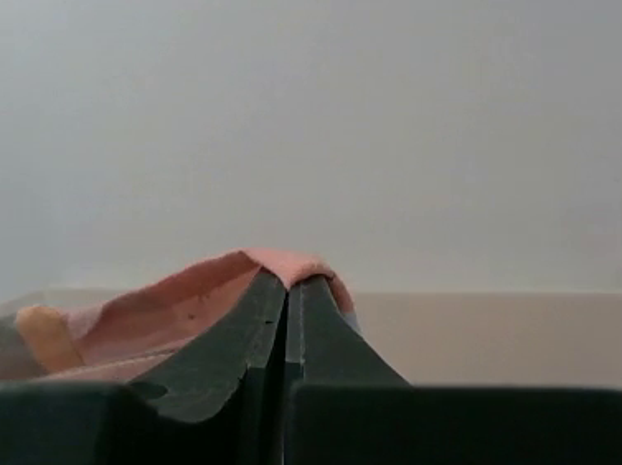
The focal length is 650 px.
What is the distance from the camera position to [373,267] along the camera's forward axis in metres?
0.72

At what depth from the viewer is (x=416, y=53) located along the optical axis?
64.1cm

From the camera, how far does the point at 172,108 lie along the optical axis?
779mm

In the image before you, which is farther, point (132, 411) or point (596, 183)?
point (596, 183)

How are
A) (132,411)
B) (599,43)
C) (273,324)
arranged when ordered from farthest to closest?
(599,43), (273,324), (132,411)

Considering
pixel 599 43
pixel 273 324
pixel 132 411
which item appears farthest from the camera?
pixel 599 43

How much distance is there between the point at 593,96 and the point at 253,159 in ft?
1.21

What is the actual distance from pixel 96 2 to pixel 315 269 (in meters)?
0.77

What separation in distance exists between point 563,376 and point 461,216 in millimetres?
183

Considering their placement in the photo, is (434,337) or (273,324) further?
(434,337)

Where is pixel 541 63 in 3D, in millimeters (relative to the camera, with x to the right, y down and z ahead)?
(217, -159, 596)

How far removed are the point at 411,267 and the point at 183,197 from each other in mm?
296

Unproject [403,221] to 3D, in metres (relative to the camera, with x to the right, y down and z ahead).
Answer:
(0.098, -0.012, 0.691)

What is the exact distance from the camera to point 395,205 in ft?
2.27

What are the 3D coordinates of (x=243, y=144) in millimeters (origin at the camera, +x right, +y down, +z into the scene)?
(-78, -103, 750)

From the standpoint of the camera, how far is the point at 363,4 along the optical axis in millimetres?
651

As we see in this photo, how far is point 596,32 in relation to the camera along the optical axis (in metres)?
0.57

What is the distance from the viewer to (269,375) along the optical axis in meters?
0.09

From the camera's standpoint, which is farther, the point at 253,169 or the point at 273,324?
the point at 253,169

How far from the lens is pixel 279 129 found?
72.6 cm

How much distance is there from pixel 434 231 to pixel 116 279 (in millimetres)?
443

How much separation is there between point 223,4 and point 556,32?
36.1 centimetres

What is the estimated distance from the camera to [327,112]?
0.70 m
